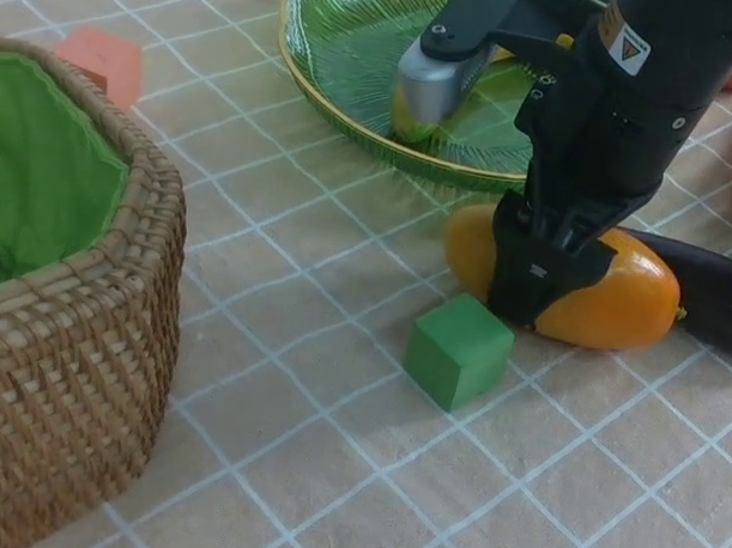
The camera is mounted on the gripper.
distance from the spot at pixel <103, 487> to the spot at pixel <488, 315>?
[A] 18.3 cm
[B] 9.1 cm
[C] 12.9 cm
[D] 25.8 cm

A

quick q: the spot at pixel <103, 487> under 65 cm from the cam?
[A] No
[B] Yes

B

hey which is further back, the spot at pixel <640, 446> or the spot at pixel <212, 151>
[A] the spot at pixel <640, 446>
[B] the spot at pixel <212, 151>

B

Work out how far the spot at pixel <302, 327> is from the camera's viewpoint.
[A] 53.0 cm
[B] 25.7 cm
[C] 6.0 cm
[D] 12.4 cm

A

